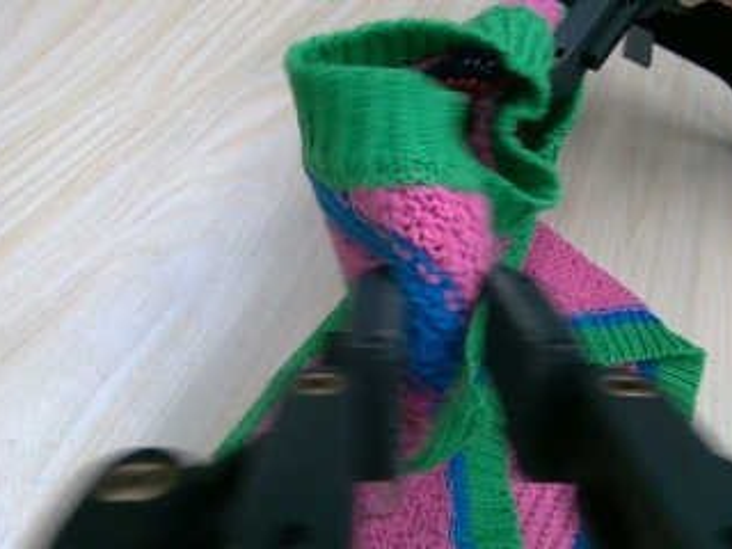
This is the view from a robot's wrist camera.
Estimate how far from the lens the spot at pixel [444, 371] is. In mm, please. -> 103 mm
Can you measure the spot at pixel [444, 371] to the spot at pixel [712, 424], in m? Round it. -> 0.16 m
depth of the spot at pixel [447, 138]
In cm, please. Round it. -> 10 cm
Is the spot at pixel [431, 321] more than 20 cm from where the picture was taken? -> no
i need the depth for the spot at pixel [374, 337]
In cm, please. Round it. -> 8 cm
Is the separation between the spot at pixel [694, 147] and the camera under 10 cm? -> no
